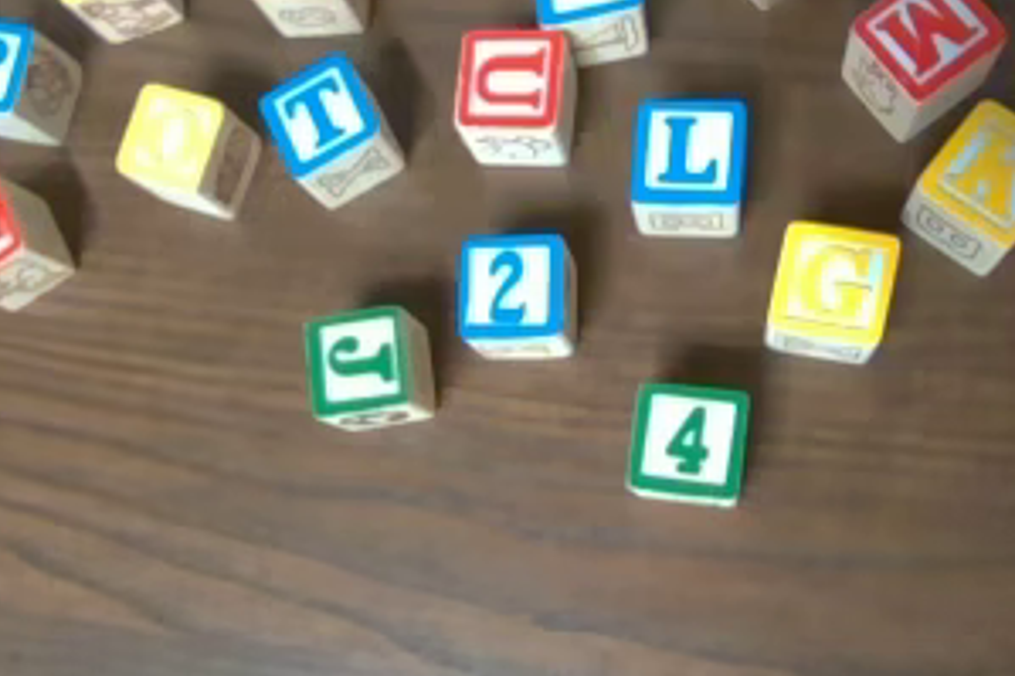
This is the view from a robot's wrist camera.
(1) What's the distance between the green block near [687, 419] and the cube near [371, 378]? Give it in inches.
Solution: around 3.6 inches
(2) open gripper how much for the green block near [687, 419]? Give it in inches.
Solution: around 1.2 inches
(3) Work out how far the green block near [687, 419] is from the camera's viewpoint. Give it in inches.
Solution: around 11.9 inches
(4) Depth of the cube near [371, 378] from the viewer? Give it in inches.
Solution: around 12.7 inches
